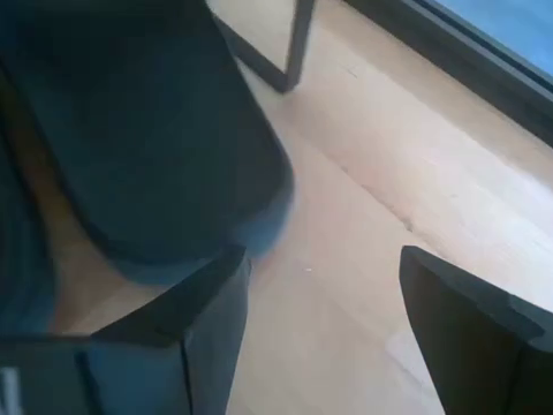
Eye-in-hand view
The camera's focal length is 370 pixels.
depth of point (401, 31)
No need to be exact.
22 centimeters
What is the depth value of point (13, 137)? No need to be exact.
16 centimeters
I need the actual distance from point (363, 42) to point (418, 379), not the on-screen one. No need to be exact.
18 centimeters
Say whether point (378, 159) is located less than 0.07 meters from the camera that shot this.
no
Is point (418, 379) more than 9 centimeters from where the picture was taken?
yes
